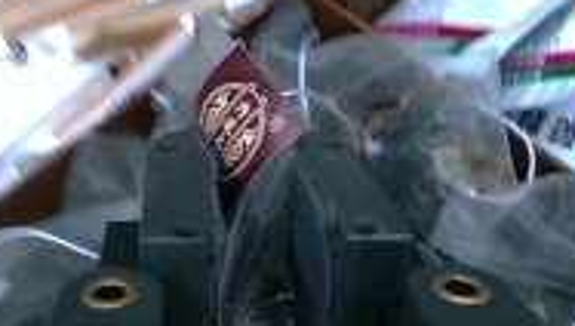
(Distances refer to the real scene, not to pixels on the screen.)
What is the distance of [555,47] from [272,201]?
0.099 metres

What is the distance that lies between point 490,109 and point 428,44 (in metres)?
0.022

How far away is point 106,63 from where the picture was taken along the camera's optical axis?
163mm

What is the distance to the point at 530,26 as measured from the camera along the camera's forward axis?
163 mm

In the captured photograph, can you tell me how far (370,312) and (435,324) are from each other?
0.014m

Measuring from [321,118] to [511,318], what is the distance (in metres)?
0.088

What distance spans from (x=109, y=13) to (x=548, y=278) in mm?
122

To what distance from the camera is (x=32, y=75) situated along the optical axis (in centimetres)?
16.2

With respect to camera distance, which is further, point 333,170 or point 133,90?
point 133,90

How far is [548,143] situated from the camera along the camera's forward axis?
171 mm

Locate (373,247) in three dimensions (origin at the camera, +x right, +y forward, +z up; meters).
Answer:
(0.009, 0.079, -0.010)

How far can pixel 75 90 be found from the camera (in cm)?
15.8

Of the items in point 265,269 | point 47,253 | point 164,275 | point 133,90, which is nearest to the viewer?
point 164,275

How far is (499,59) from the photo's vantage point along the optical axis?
15.8 cm

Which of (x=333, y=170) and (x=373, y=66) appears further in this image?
(x=373, y=66)

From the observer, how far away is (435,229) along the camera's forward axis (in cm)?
13.7

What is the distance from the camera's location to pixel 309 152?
0.316ft

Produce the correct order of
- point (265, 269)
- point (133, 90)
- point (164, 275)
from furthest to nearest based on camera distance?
point (133, 90) > point (265, 269) > point (164, 275)

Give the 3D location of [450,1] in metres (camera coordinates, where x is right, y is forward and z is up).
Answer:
(0.045, 0.194, 0.045)

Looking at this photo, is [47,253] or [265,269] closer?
[265,269]

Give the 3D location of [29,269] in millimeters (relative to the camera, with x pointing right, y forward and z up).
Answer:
(-54, 135, -22)

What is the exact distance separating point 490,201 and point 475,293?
0.068 metres

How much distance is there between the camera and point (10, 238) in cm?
13.6
